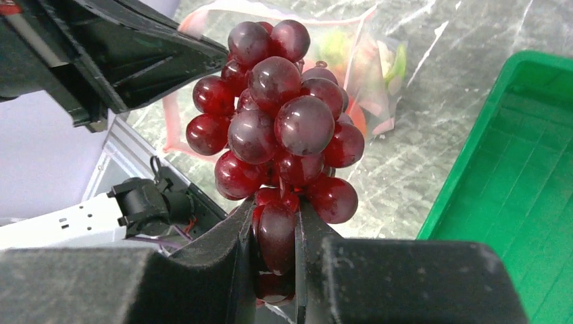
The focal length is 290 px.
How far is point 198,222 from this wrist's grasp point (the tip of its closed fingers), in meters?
0.449

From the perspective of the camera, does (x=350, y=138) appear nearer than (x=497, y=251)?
Yes

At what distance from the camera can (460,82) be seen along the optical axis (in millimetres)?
385

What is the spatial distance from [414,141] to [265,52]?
32.4 cm

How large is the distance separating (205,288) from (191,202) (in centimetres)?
53.3

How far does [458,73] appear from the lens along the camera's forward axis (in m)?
0.387

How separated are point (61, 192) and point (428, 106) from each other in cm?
78.7

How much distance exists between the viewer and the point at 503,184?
1.173ft

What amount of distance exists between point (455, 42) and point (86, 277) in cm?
46.5

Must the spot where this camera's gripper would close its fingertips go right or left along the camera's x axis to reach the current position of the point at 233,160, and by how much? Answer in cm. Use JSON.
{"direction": "left", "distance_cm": 1.9}

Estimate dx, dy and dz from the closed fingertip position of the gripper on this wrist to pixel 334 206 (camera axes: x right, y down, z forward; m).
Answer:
(0.023, 0.001, -0.026)

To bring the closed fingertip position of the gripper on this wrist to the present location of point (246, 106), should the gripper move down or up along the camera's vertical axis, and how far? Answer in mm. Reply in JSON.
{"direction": "up", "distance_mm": 43}

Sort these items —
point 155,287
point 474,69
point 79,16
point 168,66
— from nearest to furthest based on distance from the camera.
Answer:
point 155,287
point 79,16
point 168,66
point 474,69

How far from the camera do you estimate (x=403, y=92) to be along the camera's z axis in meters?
0.415

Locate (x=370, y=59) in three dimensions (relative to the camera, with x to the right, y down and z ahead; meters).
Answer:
(0.094, -0.122, 0.350)

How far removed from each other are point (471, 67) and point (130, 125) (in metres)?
0.666

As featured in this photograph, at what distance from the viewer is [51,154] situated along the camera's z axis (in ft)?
2.013

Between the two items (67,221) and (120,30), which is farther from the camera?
(67,221)

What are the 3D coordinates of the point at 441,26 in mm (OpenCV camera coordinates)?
(205, -184, 398)

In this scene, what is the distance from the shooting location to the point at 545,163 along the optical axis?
0.342 metres

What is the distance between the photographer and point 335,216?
0.407ft

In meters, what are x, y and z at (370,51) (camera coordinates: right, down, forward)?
(0.095, -0.131, 0.351)

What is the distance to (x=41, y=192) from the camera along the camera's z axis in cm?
63.7

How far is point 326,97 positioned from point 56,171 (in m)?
0.745

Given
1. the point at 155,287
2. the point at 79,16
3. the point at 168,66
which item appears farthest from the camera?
the point at 168,66

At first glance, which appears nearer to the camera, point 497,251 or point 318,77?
point 318,77

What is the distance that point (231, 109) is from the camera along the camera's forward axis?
0.476ft
